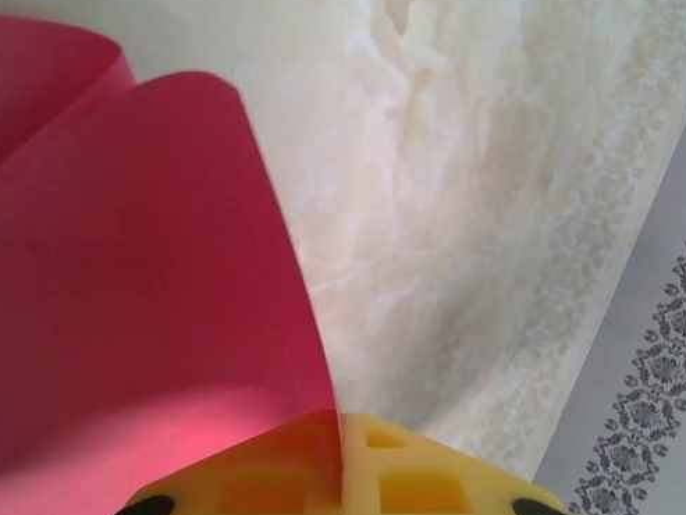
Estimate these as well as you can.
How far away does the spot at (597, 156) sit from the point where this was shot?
12.0 in
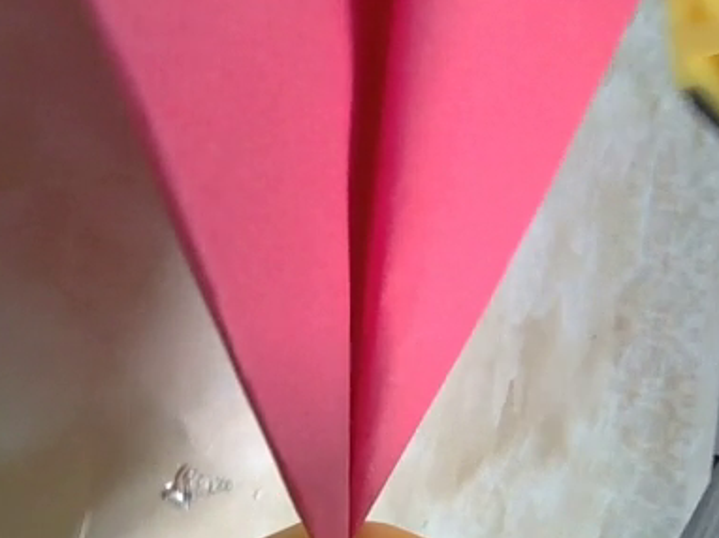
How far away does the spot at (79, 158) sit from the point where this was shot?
3.4 in
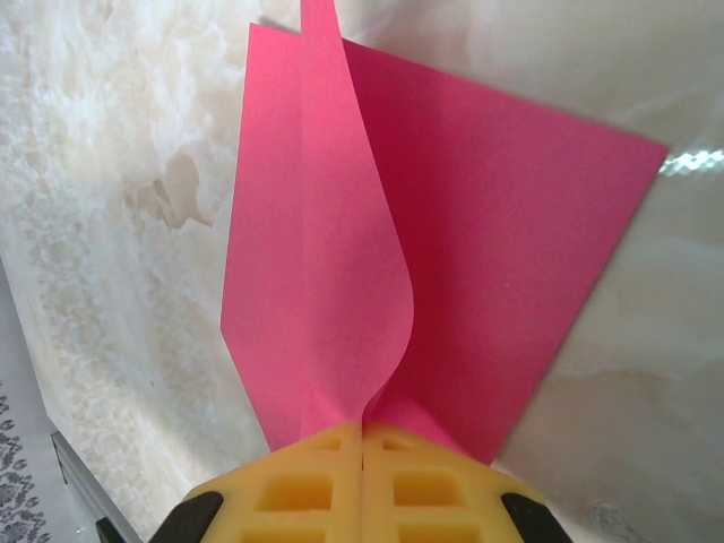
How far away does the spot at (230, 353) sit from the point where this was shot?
6.6 in
